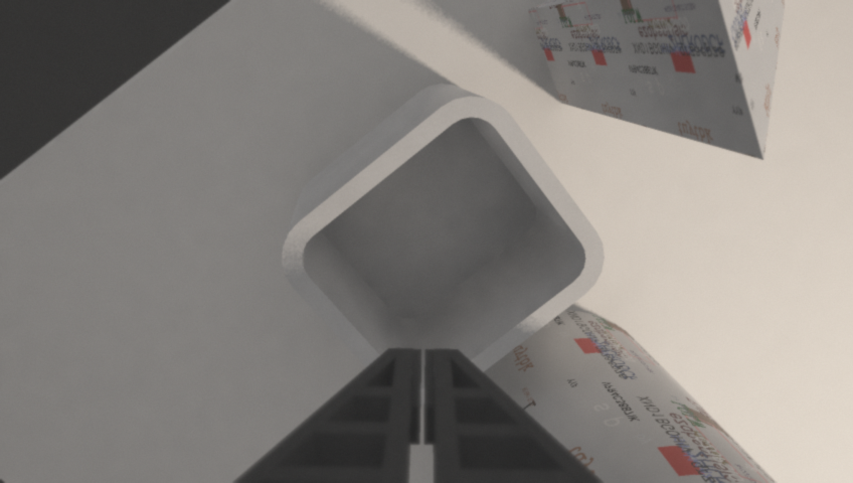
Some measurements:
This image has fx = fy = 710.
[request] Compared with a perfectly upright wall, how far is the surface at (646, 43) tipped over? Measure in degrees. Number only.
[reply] 0
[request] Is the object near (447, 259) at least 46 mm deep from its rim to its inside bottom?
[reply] yes
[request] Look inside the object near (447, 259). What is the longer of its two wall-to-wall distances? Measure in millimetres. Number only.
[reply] 84
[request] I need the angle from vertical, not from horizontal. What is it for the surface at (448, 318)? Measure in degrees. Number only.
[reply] 0
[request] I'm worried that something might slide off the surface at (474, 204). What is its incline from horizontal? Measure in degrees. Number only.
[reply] 0
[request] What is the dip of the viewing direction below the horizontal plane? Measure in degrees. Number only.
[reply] 73
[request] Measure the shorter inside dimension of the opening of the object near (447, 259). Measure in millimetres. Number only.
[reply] 75
